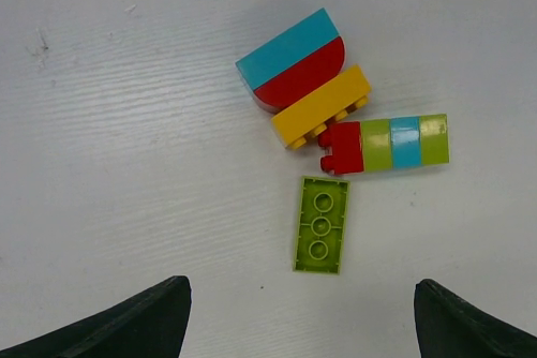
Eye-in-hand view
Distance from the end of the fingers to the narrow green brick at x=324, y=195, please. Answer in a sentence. The gap from the gripper tips to the narrow green brick at x=324, y=195 is around 14.3 cm.
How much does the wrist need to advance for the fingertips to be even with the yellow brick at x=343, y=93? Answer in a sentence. Along the gripper's pointing direction, the yellow brick at x=343, y=93 lies ahead of the fingertips by 15.0 cm.
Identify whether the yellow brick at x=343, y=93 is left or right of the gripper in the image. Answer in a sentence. From the hand's current position, the yellow brick at x=343, y=93 is to the right.
